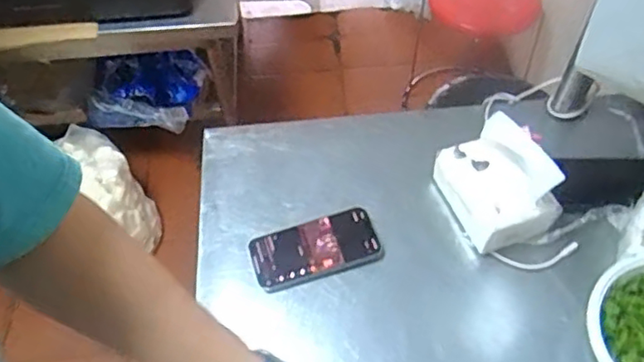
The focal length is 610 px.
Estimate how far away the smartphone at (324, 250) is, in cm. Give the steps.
Edge pixels: (253, 269), (375, 231)
Real span across the line of sight ≈ 14.4 cm
Span in pixels = √((375 − 253)² + (269 − 231)²) = 128 px
Distance = focal length × real span ÷ span in pixels = 610 × 14.4 ÷ 128 = 68.6 cm
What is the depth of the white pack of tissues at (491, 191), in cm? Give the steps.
Edge pixels: (486, 120), (555, 221)
Real span across the line of sight ≈ 13.7 cm
Span in pixels = √((555 − 486)² + (221 − 120)²) = 122 px
Distance = focal length × real span ÷ span in pixels = 610 × 13.7 ÷ 122 = 68.5 cm
